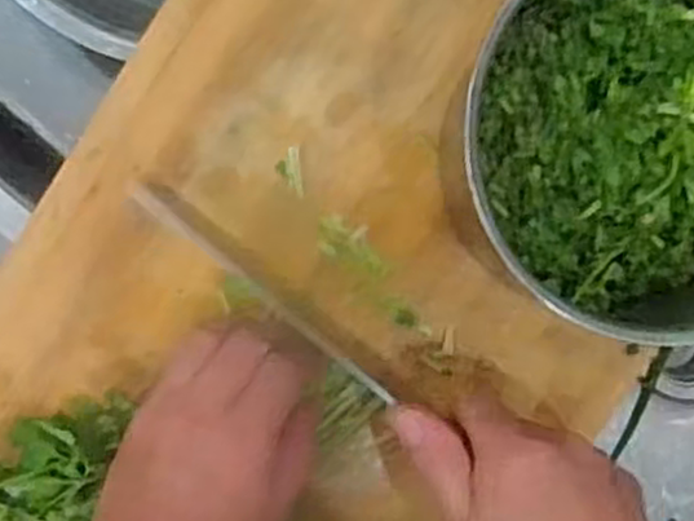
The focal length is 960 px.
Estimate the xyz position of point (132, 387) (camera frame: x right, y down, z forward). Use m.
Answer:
(-0.116, 0.068, 0.504)

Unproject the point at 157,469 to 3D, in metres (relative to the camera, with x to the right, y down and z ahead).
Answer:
(-0.088, 0.097, 0.432)

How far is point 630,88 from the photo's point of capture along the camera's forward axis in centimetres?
49.5

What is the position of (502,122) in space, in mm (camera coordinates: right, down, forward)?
(74, -66, 484)

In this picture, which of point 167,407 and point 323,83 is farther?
point 323,83

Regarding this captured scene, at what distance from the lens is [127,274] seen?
1.645ft

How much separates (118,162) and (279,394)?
15.5 centimetres

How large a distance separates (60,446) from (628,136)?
321 millimetres

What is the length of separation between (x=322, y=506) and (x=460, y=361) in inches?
4.24

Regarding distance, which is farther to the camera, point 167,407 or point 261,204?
point 261,204

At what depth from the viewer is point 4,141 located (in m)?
0.793

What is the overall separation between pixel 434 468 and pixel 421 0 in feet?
0.800

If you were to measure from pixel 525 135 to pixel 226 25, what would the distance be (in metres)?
0.162

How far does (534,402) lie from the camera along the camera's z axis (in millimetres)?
523

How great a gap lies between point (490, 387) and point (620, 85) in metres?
0.165

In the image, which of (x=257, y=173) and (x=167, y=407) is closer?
(x=167, y=407)

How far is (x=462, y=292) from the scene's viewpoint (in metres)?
0.518

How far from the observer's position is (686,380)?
0.860 meters

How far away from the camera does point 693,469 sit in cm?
85.9

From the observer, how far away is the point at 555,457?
0.413 metres

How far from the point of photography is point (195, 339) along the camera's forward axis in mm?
461
